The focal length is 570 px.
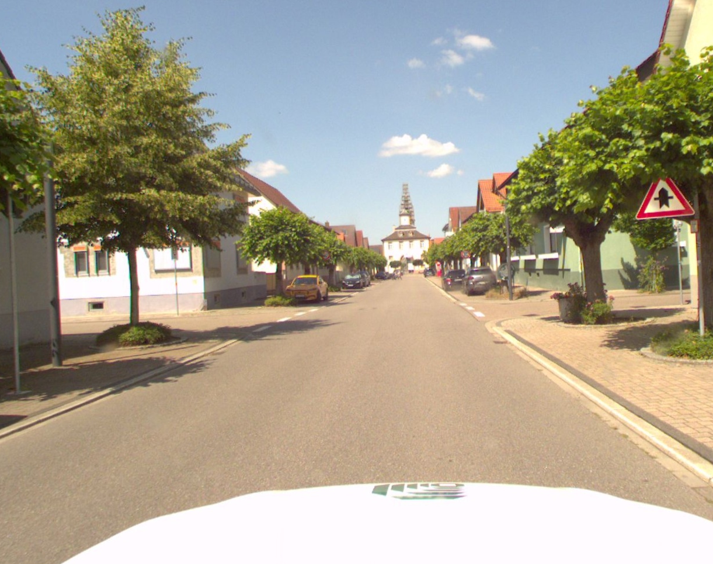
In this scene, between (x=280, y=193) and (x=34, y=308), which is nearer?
(x=34, y=308)

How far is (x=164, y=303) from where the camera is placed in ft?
94.9

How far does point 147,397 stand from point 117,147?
22.7 feet

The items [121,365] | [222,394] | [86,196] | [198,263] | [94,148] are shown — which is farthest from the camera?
[198,263]

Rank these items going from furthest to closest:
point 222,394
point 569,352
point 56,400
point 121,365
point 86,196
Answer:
point 86,196
point 121,365
point 569,352
point 56,400
point 222,394

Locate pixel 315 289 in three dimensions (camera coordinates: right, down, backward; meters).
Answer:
(-2.13, 0.42, -32.38)

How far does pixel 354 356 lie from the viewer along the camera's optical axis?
10.2m

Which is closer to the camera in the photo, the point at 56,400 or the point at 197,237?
the point at 56,400

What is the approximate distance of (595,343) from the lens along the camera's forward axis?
1036 cm

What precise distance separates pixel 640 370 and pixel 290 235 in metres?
22.0

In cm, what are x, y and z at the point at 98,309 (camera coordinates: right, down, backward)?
(-1251, 131, -2931)

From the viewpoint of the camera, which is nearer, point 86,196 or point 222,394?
point 222,394

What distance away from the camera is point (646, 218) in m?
8.06

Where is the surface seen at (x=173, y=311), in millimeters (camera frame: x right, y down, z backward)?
(-8825, 1411, -28922)

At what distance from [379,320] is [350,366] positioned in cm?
841

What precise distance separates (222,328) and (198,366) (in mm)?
7929

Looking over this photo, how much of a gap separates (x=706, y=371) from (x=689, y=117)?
3.30m

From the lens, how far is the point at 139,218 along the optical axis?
46.5ft

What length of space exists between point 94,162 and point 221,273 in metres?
18.2

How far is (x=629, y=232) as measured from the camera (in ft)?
86.4

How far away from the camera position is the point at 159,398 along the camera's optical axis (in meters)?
7.86

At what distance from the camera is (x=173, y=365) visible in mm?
10943

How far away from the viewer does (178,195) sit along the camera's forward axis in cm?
1277
